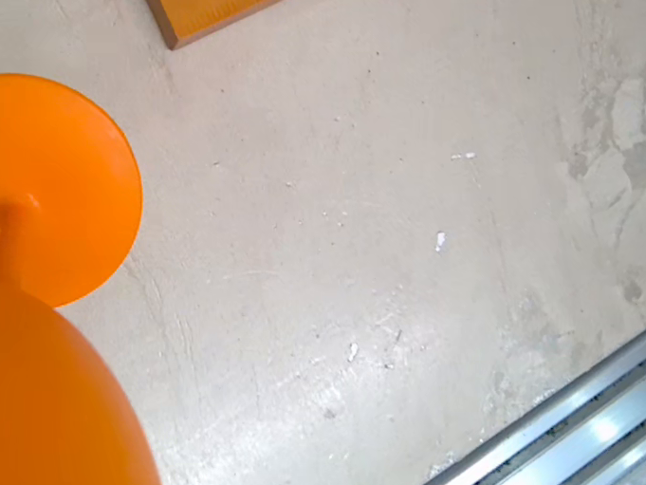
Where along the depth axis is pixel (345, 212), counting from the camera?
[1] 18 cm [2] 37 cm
2
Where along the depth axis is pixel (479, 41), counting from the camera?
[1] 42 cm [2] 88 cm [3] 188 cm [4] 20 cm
1
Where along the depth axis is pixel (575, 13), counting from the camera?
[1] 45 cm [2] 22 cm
1
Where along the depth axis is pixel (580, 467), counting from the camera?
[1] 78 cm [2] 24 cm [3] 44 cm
3
